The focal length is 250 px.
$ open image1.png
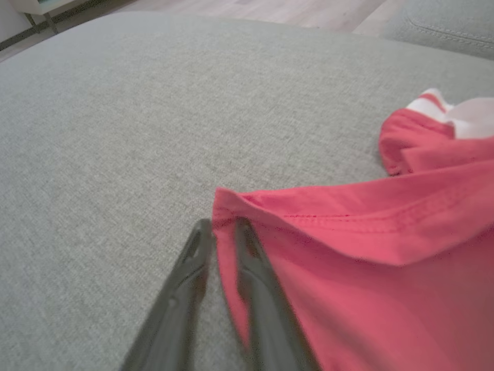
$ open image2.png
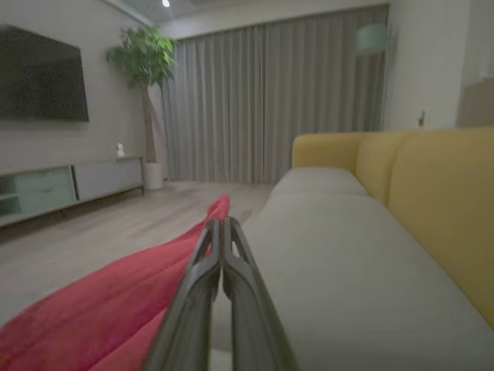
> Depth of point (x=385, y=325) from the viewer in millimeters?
426 millimeters
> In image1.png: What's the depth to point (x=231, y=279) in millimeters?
88 millimeters
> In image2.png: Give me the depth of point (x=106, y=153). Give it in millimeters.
2825 millimeters
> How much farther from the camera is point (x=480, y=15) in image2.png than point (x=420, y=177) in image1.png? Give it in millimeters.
1198 millimeters
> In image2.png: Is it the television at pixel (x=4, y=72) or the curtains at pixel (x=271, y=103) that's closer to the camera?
The television
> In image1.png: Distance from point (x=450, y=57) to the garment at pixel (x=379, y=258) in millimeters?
186 millimeters
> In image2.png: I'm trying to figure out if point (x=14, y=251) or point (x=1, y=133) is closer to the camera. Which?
Point (x=14, y=251)
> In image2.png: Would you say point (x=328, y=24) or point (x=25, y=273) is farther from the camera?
Point (x=328, y=24)
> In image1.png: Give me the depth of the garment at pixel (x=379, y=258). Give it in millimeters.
88 millimeters
